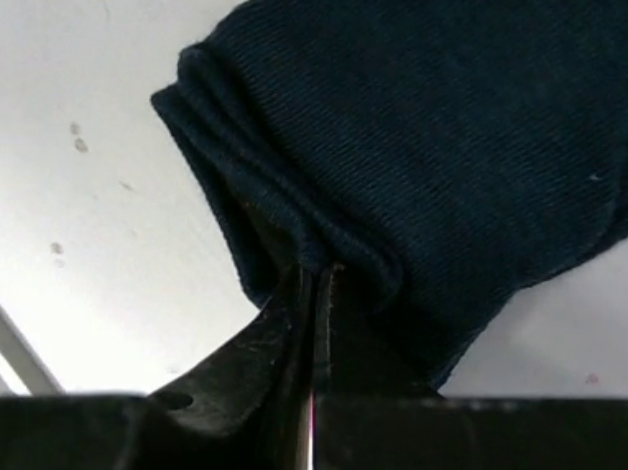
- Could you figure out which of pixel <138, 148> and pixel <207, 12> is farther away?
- Pixel <138, 148>.
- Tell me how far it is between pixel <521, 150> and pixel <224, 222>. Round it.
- 0.07 m.
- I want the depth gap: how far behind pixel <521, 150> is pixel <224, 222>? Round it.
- 0.03 m.
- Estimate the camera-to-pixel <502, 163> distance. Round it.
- 0.12 m.
